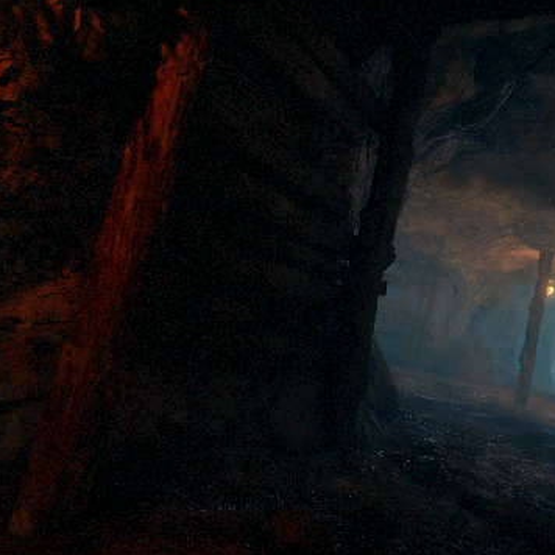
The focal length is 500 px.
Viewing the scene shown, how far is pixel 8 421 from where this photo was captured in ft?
10.6

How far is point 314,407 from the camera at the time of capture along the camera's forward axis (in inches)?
172

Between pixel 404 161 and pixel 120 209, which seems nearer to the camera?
pixel 120 209

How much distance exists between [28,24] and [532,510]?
15.7ft

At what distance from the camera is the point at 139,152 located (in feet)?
8.29

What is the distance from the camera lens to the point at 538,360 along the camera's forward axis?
23275mm

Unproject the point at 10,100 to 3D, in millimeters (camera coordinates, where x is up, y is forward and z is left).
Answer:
(856, 2544, 1266)

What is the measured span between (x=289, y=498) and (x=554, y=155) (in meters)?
7.53

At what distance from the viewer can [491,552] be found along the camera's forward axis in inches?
128

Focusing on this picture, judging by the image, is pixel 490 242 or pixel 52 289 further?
pixel 490 242

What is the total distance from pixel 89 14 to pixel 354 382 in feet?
11.1

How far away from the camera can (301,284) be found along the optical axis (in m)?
4.02

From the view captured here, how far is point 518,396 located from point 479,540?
490 inches

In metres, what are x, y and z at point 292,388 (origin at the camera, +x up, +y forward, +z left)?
(-0.93, 4.25, -0.15)

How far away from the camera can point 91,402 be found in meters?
2.45

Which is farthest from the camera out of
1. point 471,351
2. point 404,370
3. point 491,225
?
point 471,351

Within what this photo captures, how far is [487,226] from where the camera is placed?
45.1 ft

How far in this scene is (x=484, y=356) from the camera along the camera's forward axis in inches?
781

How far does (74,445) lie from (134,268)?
2.75 feet

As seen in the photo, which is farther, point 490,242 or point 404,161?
point 490,242

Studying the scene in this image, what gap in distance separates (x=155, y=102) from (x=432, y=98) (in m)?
4.69

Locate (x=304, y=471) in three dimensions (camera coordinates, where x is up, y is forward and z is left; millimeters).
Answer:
(-1498, 3920, -231)

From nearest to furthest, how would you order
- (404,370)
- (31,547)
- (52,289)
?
(31,547) < (52,289) < (404,370)
